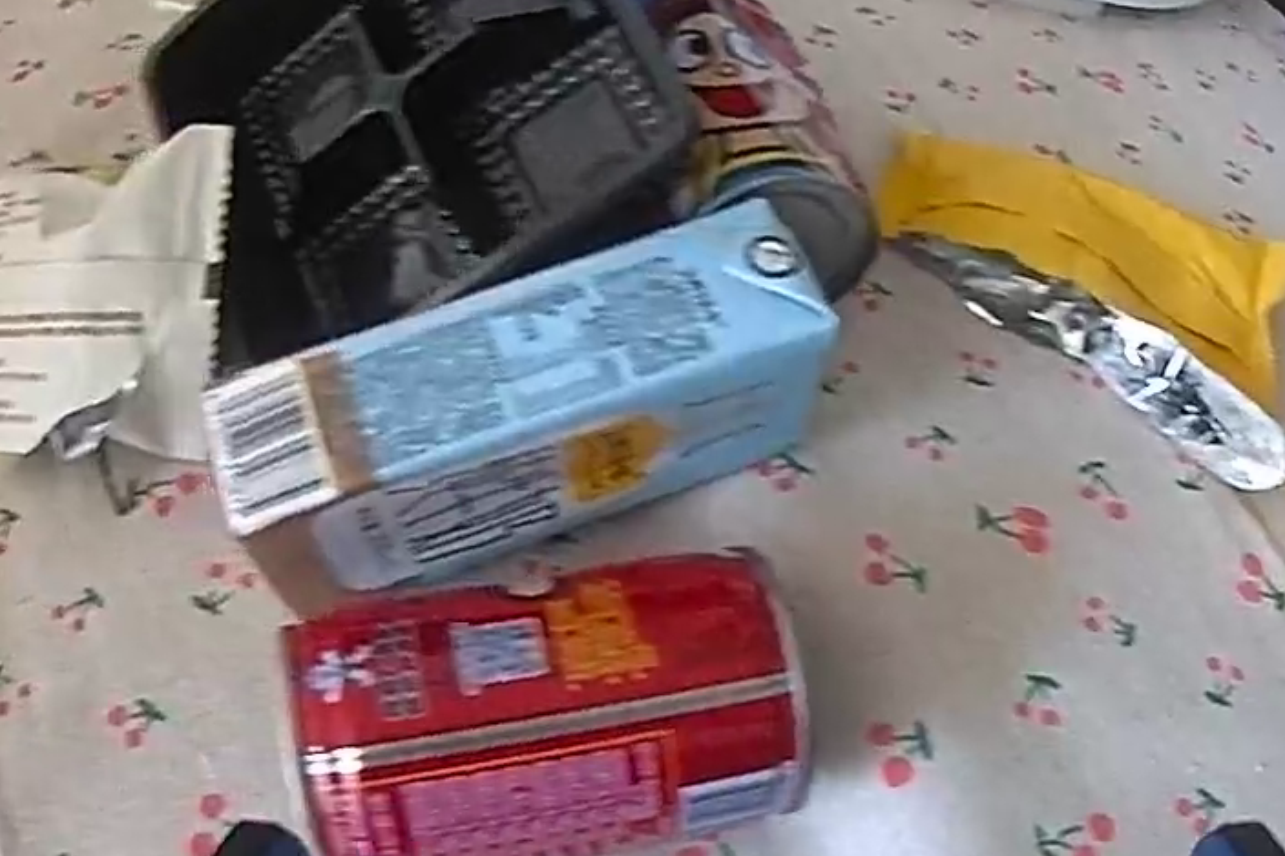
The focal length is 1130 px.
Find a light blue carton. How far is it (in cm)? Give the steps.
Pixel: (522, 396)
Endpoints: (226, 517), (834, 308)
Size in pixels = sqrt((834 - 226)^2 + (517 - 308)^2) = 643 px
Actual size ≈ 11.7 cm
Distance from the camera = focal length * actual size / size in pixels = 1130 * 11.7 / 643 = 20.6 cm
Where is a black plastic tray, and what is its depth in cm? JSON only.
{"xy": [428, 84], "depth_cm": 22.8}
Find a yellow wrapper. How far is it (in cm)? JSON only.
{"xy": [1085, 258], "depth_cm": 27.9}
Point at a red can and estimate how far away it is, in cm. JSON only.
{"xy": [546, 718], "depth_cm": 17.1}
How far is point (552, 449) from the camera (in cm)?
20.2
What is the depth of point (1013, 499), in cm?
25.6
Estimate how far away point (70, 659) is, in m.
0.205
